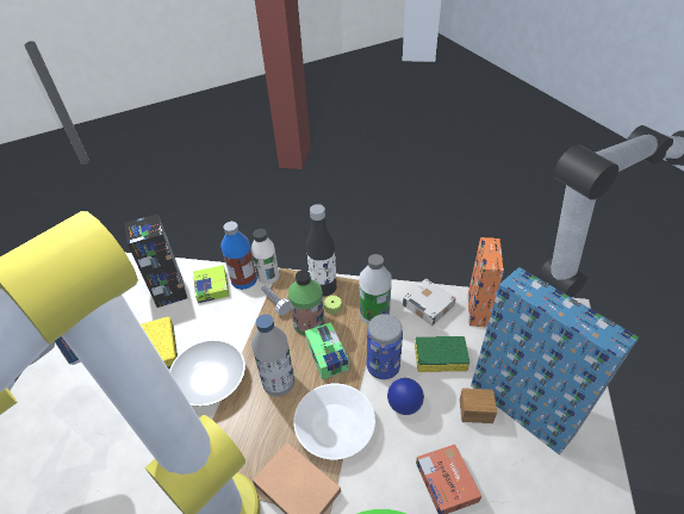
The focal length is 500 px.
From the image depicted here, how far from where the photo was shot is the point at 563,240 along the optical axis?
0.832 meters

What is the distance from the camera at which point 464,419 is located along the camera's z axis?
91.3 cm

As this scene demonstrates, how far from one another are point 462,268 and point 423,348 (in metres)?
1.379

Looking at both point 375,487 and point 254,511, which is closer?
point 254,511

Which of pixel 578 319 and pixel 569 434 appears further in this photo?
pixel 569 434

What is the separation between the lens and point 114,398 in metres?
0.545

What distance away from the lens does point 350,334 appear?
1.065 metres

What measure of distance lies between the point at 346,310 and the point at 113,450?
52.9 centimetres

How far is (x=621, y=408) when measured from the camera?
180.9cm

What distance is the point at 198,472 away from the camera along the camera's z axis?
0.636 m

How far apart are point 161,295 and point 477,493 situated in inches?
29.67

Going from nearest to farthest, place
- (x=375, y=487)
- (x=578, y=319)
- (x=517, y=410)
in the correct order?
(x=578, y=319) < (x=375, y=487) < (x=517, y=410)

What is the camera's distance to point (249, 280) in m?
1.158

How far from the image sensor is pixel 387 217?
258.8 cm

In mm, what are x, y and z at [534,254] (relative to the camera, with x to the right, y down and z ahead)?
(893, -10, 2365)

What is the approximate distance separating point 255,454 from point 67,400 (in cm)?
40.7

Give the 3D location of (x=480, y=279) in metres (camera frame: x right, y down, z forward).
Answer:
(0.266, 0.044, 0.972)
